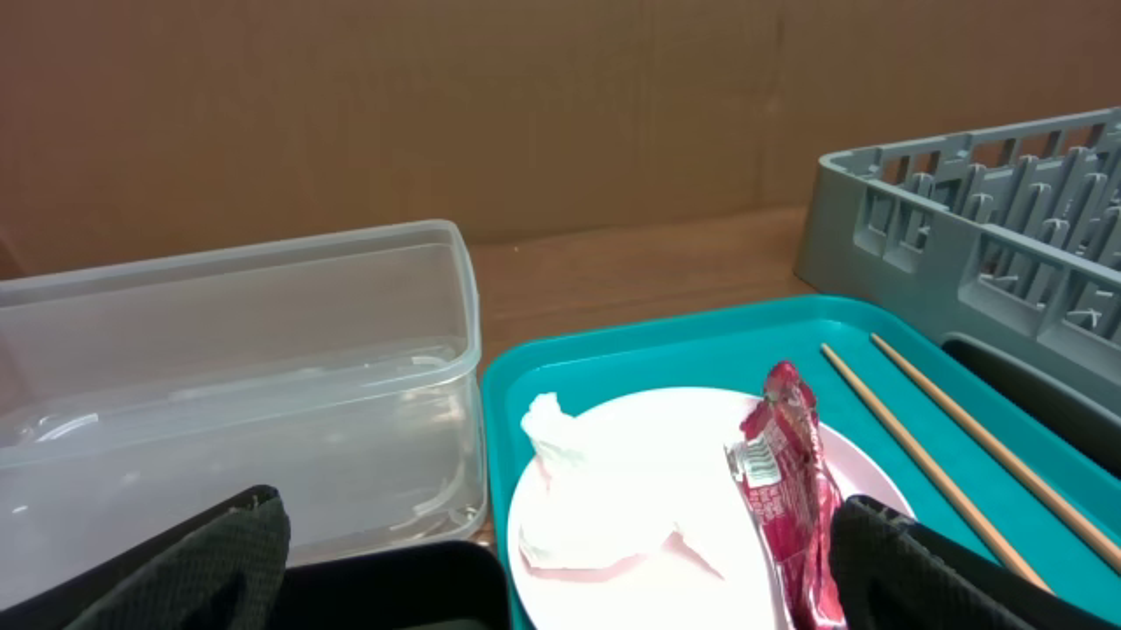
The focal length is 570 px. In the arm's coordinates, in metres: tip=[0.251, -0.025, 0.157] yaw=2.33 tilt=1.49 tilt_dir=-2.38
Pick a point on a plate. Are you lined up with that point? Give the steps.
Plate: at (659, 592)
Going straight down, the gripper lands: below the image
Error right in the image ≈ 0.036 m
Error up in the image ≈ 0.091 m
Image right, in the arm's axes = (cos(yaw), sin(yaw)) = (cos(2.33), sin(2.33)) = (-0.688, 0.725)
Image up, in the arm's axes = (-sin(yaw), cos(yaw)) = (-0.725, -0.688)
Move = error right × image right + error up × image up = 0.036 × (-0.688, 0.725) + 0.091 × (-0.725, -0.688) = (-0.091, -0.037) m
Target = tip + move = (0.251, -0.025) + (-0.091, -0.037) = (0.160, -0.062) m
Length of the move = √((-0.091)² + (-0.037)²) = 0.098 m
Lined up (within 0.02 m)? 0.098 ≥ 0.02, so no
